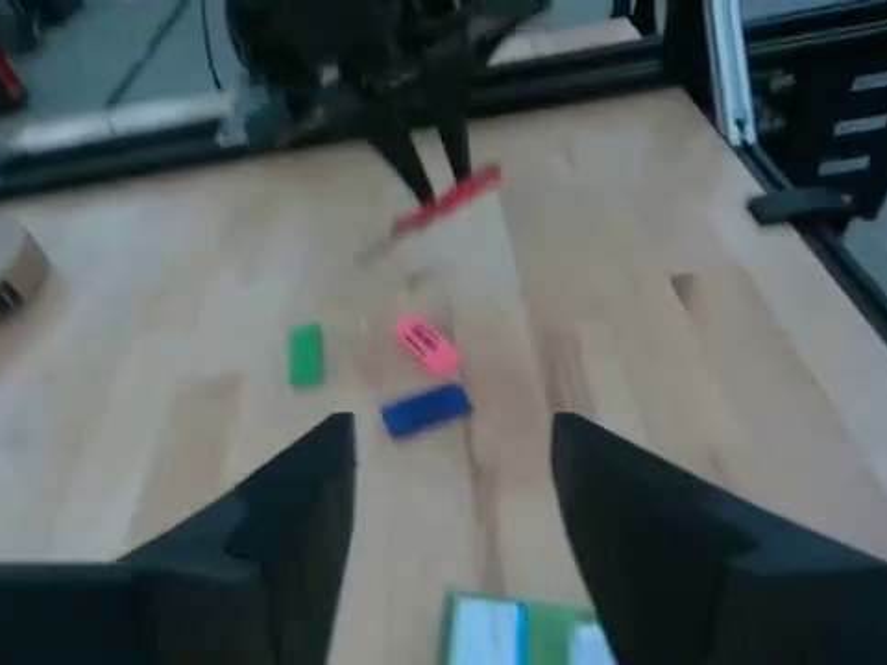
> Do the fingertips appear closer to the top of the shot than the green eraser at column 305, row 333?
no
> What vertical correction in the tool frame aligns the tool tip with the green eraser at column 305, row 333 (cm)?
8 down
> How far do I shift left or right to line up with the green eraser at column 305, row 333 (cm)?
8 left
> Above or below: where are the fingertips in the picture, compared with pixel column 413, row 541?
above
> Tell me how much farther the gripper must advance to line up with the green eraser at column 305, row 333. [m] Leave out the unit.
0.28
